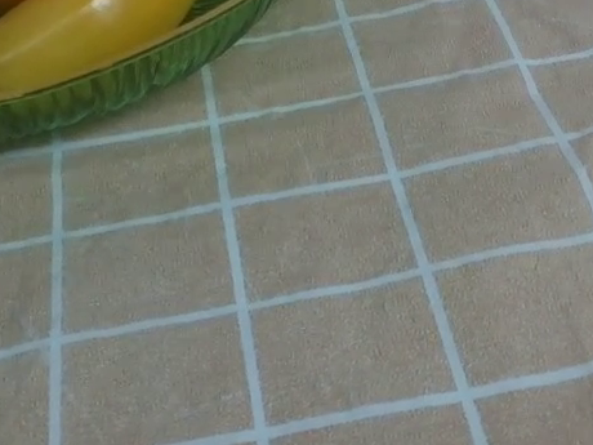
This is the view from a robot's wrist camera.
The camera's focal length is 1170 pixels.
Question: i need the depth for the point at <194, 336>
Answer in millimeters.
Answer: 296mm.

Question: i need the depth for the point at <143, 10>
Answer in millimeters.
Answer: 358mm.

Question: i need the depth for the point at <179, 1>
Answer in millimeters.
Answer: 373mm.

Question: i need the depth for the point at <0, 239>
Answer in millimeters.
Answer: 331mm.

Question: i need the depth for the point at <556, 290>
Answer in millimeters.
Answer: 294mm.

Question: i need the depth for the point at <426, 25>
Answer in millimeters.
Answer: 384mm.

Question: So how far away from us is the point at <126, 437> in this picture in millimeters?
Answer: 275mm.

